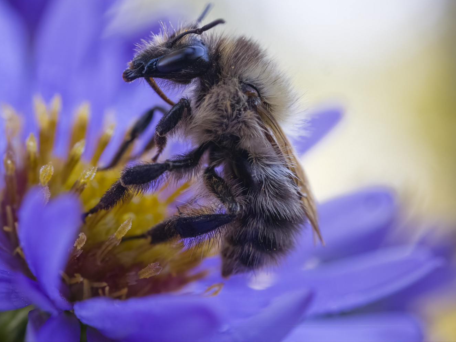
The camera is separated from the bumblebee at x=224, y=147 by 1.4 in.
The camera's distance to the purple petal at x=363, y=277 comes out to 1.5 in.
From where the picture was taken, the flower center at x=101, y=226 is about 1.5 in away.
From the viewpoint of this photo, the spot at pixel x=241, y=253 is 1.5 in away.
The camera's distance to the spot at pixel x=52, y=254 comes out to 1.1 in.
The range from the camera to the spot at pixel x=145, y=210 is 1.6 in.
